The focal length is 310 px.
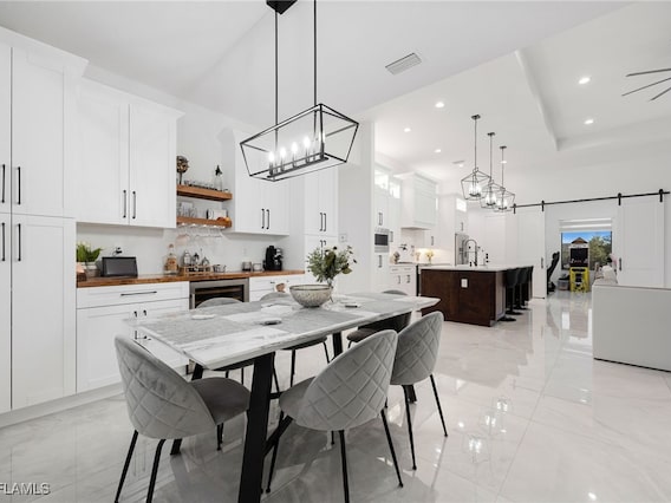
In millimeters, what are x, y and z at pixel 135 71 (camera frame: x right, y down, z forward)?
(-2015, -1820, 3250)

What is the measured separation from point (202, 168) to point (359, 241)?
2.68 metres

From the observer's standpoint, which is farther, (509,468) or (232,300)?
(232,300)

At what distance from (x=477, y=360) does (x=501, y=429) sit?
4.49 feet

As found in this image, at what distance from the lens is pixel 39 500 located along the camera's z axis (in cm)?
155

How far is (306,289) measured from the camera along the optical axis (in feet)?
6.90

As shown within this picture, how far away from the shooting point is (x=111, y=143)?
2.97 meters

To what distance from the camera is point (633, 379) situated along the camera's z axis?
2.78m

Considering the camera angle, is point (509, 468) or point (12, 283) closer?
point (509, 468)

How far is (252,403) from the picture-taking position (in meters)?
1.41

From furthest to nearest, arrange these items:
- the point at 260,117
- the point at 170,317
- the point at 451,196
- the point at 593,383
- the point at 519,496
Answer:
the point at 451,196
the point at 260,117
the point at 593,383
the point at 170,317
the point at 519,496

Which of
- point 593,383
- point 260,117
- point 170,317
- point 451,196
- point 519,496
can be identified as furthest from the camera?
point 451,196

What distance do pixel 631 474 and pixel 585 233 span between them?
11871mm

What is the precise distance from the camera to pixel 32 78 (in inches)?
92.8

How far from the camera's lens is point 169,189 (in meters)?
3.36

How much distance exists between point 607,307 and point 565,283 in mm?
8822

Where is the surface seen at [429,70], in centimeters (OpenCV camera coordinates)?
(88, -170, 291)

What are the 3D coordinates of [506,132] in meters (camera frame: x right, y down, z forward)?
(3.14, -2.18, 5.65)

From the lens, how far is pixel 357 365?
1.33 meters

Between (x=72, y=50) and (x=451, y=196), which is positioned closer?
(x=72, y=50)

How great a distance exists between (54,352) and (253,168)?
270 centimetres

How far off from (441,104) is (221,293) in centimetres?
402

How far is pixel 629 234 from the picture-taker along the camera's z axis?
22.6ft
